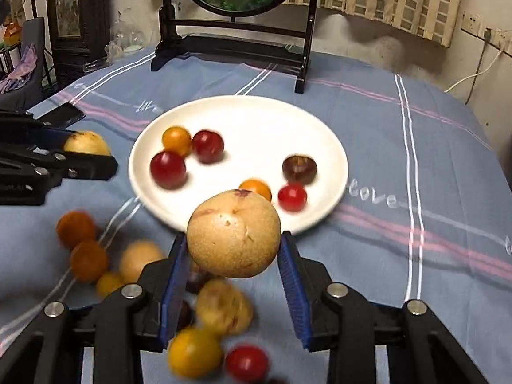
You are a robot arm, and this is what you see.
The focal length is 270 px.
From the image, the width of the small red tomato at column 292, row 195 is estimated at 3 centimetres.
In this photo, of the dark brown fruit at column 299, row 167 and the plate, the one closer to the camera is the dark brown fruit.
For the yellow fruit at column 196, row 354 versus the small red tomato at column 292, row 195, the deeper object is the small red tomato.
